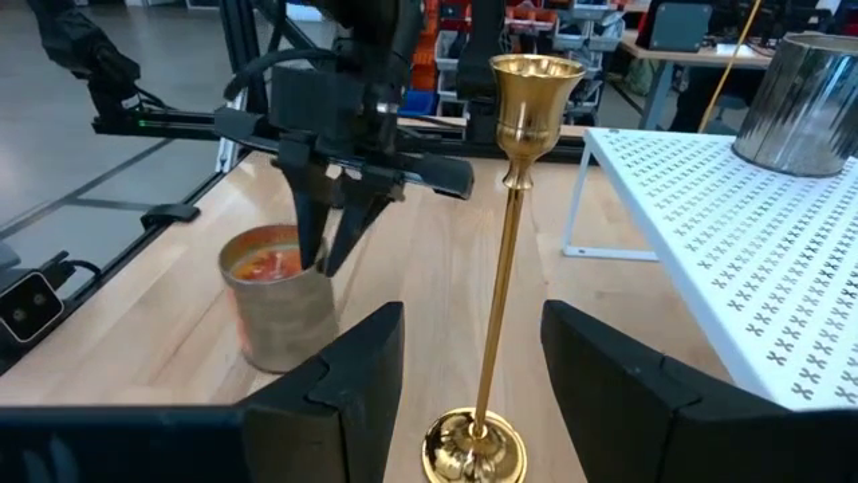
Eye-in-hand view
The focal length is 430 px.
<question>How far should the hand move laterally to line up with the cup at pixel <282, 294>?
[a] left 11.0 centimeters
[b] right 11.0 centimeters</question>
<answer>a</answer>
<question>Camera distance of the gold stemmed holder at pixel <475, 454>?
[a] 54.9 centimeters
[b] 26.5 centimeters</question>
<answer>b</answer>
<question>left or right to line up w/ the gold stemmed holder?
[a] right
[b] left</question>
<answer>a</answer>
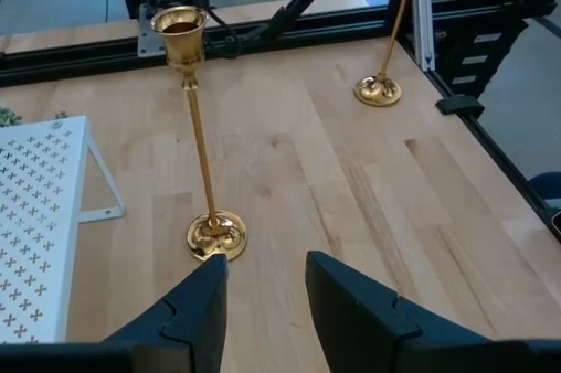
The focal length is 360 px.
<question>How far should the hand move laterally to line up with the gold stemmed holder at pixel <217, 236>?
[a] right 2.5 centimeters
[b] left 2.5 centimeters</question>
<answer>b</answer>
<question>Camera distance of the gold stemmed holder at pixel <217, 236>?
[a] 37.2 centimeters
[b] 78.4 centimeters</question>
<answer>a</answer>
